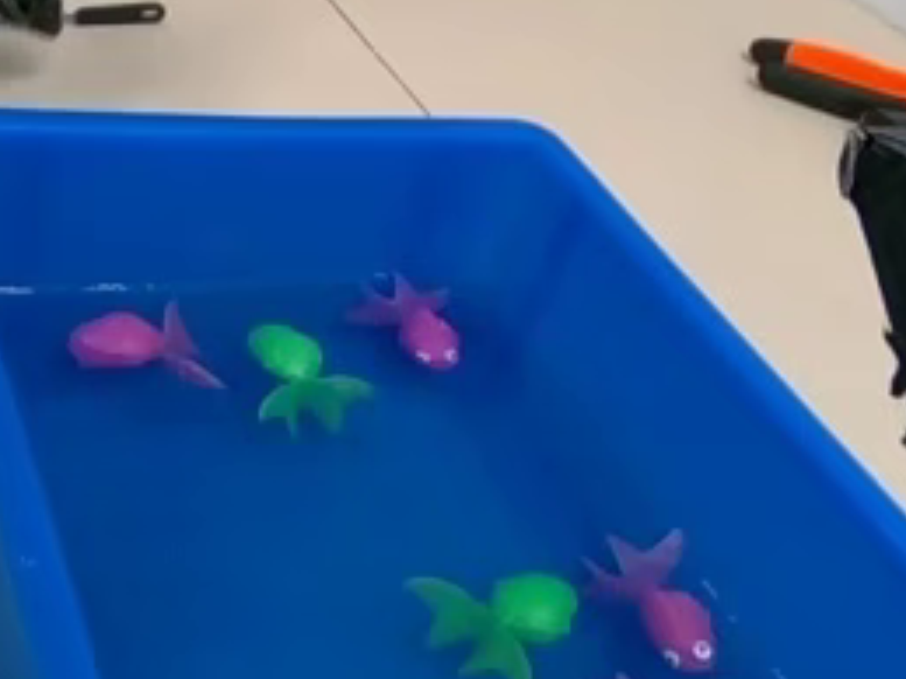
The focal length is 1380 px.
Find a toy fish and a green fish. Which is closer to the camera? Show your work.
Toy fish: pixel (533, 603), depth ≈ 32.4 cm
Green fish: pixel (292, 355), depth ≈ 36.8 cm
Comparison: 32.4 < 36.8
Closer: toy fish
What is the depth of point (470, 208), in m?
0.399
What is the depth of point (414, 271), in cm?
40.5
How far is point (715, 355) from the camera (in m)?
0.345
